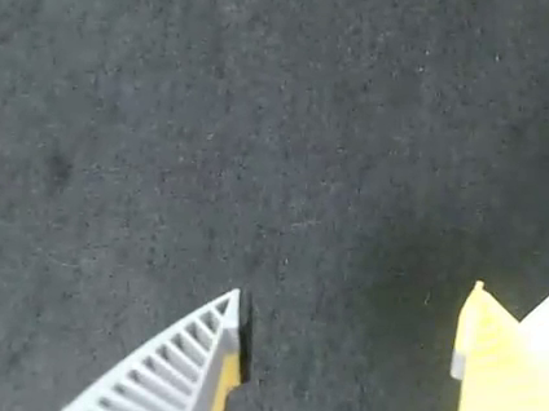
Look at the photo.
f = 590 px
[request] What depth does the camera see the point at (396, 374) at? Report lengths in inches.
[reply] Approximately 7.1 in
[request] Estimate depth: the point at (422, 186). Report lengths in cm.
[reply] Approximately 18.7 cm
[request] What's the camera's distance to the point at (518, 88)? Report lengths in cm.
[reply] Approximately 18.9 cm
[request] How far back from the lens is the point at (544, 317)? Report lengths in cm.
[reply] Approximately 16.3 cm
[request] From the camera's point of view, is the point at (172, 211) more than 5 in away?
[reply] Yep
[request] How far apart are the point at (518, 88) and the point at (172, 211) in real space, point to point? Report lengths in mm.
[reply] Approximately 117 mm
